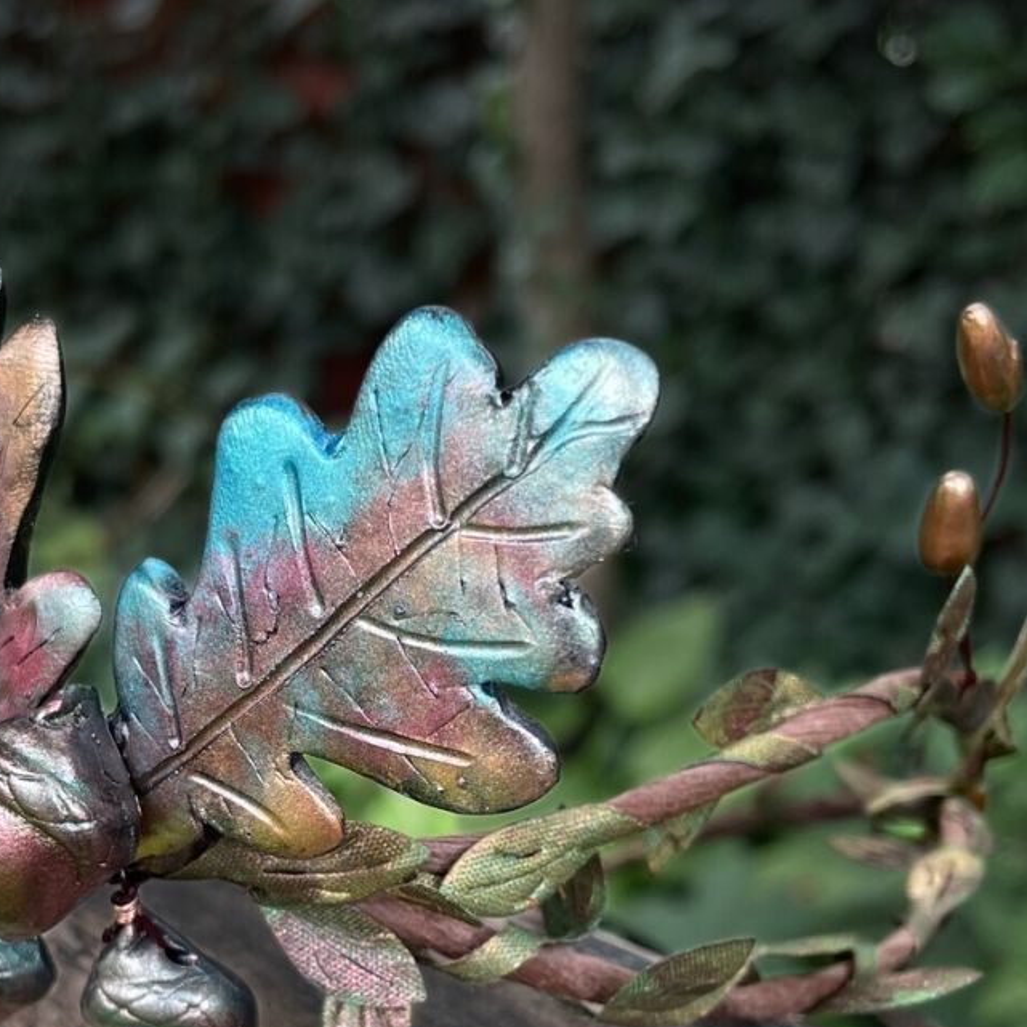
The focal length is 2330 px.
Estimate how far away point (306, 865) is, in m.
0.274
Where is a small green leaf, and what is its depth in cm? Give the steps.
Position in the image: (532, 857)
Edges: (446, 898), (628, 814)
Apparent size = √((628 − 446)² + (898 − 814)²) = 200 px
Physical size ≈ 2.4 cm
Depth = focal length × physical size ÷ apparent size = 2330 × 2.4 ÷ 200 = 28.0 cm
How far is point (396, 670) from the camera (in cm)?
25.8
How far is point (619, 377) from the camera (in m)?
0.244
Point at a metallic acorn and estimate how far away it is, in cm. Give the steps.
Position in the image: (44, 816)
Edges: (7, 936), (80, 691)
Apparent size = √((80 − 7)² + (936 − 691)²) = 256 px
Physical size ≈ 2.9 cm
Depth = focal length × physical size ÷ apparent size = 2330 × 2.9 ÷ 256 = 26.4 cm
